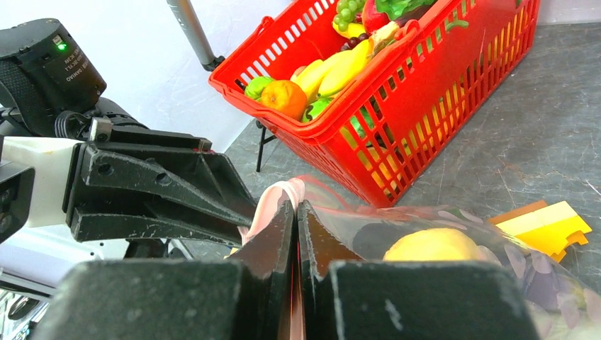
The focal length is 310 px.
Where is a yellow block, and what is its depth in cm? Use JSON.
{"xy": [537, 224], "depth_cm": 33.0}
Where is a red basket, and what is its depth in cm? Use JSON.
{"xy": [461, 85], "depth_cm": 42.4}
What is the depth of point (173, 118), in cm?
80.5
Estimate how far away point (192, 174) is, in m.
0.228
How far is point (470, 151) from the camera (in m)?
0.457
